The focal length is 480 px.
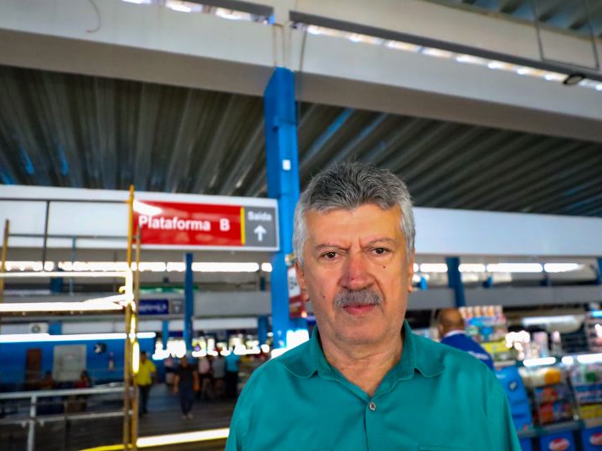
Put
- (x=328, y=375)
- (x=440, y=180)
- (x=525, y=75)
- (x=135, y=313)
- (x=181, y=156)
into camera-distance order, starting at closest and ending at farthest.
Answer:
(x=328, y=375), (x=135, y=313), (x=525, y=75), (x=181, y=156), (x=440, y=180)

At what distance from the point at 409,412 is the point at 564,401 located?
4.92 meters

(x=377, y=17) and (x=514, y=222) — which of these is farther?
(x=514, y=222)

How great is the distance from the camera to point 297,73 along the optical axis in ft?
17.1

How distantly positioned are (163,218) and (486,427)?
168 inches

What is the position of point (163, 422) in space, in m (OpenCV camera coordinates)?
(-2.76, 3.97, 9.73)

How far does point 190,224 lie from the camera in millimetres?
4990

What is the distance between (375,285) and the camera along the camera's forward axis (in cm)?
111

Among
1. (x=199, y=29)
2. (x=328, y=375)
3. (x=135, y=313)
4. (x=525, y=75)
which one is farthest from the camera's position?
(x=525, y=75)

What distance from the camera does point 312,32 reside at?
535 centimetres

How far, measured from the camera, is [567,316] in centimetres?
1711

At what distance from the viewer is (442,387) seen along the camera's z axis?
1117 mm

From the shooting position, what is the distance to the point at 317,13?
5142 millimetres

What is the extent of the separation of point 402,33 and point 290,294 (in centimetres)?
315

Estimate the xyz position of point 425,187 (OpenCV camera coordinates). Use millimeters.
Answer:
(2823, -864, 10857)

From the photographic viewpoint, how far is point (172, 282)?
16.5 meters

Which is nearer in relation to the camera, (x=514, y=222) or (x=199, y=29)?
(x=199, y=29)

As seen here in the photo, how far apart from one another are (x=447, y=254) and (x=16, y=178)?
8.38 metres

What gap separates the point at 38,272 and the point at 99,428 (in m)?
6.36

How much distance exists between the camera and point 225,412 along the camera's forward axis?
11294 millimetres

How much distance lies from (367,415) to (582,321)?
18.3 meters

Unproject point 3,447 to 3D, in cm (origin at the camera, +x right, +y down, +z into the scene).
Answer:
(-454, 339, 741)

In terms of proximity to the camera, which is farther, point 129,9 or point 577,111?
point 577,111
